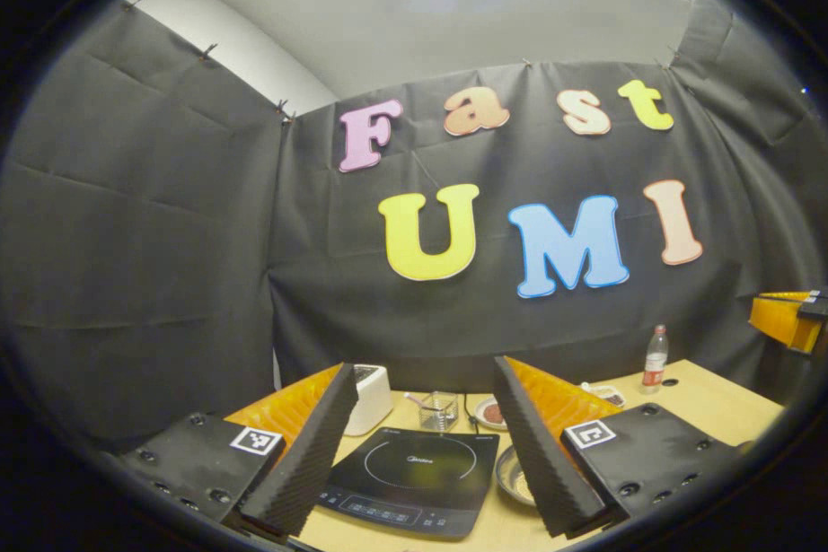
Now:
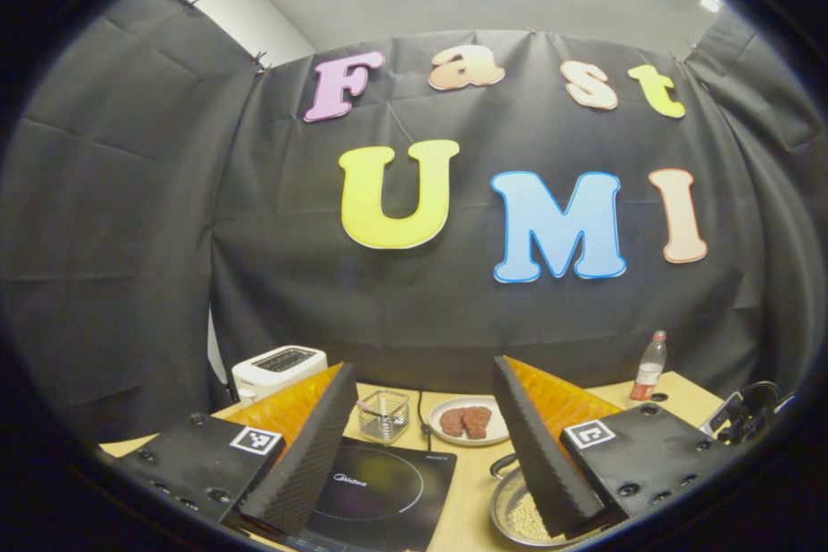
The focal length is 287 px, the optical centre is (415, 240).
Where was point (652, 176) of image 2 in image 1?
[646, 190]
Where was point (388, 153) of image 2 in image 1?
[420, 199]
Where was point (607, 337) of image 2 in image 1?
[618, 336]
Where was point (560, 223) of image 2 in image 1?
[569, 244]
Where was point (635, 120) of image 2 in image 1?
[627, 140]
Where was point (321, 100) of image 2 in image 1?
[353, 151]
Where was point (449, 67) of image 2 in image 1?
[460, 112]
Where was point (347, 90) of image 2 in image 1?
[374, 140]
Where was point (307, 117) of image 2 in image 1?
[342, 167]
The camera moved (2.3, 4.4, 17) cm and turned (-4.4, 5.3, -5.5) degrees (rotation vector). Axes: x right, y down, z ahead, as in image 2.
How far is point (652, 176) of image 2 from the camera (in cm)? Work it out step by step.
Same point in image 1: (646, 190)
Lens distortion: too large to triangulate
Depth ≈ 65.3 cm
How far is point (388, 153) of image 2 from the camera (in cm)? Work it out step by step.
Same point in image 1: (420, 199)
Lens distortion: too large to triangulate
Depth ≈ 81.9 cm
